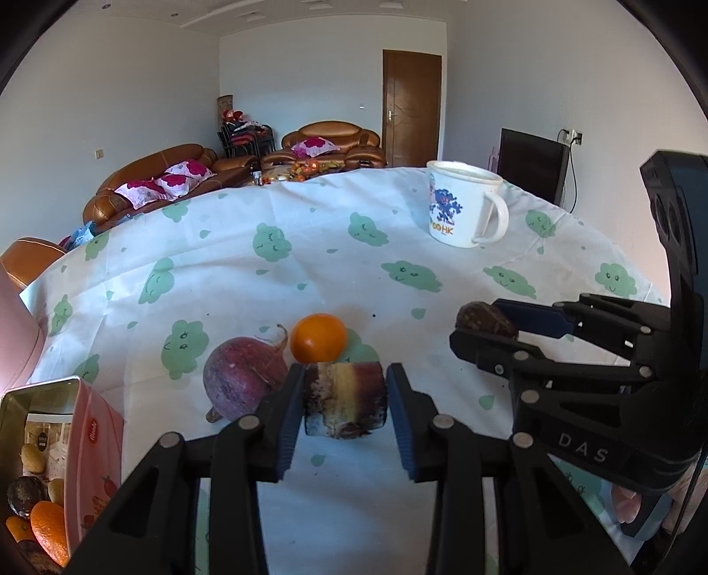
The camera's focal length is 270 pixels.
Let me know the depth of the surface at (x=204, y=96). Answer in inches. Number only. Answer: 106.6
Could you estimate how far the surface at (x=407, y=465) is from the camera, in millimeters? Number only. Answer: 71
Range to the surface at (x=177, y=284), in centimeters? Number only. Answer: 25.3
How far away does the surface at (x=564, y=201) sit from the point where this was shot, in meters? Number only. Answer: 1.006
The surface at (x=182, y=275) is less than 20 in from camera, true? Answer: yes
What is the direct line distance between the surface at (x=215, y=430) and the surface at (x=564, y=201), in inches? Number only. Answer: 64.1
